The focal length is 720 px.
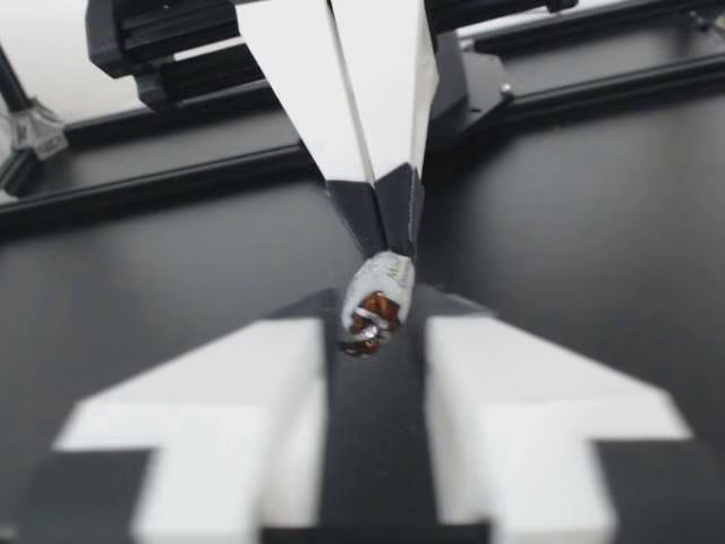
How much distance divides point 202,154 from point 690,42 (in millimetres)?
487

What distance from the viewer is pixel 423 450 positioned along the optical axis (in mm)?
389

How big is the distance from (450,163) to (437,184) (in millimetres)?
30

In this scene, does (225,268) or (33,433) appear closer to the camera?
(33,433)

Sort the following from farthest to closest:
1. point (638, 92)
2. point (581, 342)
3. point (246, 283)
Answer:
point (638, 92) > point (246, 283) > point (581, 342)

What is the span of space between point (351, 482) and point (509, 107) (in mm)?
382

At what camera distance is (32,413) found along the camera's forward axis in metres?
0.481

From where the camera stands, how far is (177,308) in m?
0.536

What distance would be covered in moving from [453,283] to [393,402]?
10.6cm

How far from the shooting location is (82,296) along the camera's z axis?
22.74 inches

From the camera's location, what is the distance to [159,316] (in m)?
0.534

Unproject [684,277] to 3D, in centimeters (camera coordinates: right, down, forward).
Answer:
(18.5, 0.6, 44.6)

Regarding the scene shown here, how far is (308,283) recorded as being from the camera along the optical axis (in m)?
0.524

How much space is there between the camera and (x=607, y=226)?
0.500 meters

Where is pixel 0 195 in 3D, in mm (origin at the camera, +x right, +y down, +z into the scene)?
(-388, -73, 728)

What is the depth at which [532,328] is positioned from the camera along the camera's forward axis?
441 mm

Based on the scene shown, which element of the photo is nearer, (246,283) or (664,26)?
(246,283)
